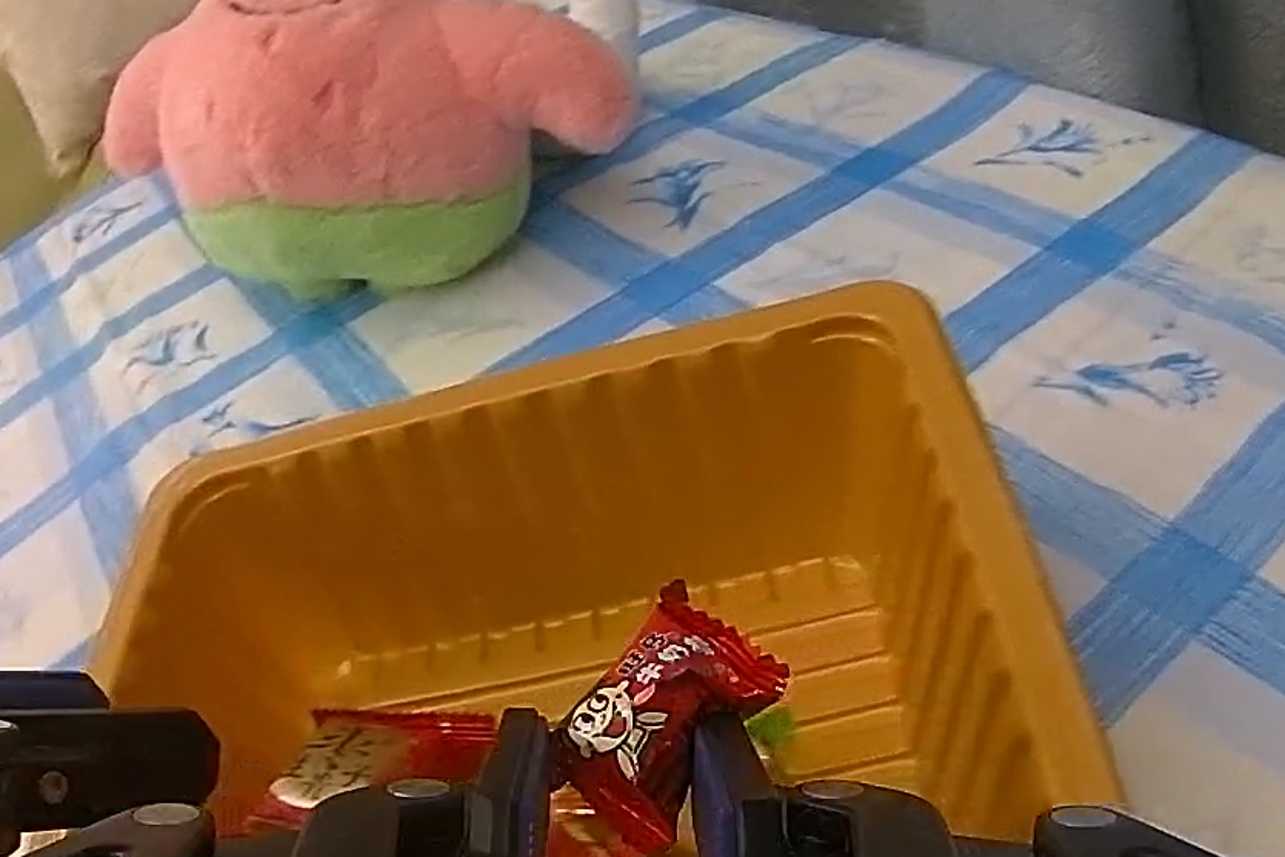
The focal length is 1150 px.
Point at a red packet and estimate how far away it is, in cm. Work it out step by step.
Pixel: (625, 736)
Endpoints: (596, 808), (734, 631)
Apparent size = √((734 − 596)² + (808 − 631)²) = 224 px
Real size ≈ 3.0 cm
Distance from the camera = focal length × real size / apparent size = 1150 × 3.0 / 224 = 15.4 cm
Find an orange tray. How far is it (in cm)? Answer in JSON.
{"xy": [471, 542], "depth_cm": 30.6}
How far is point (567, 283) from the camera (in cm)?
45.7
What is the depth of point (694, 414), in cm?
28.8
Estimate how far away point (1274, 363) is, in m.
0.31
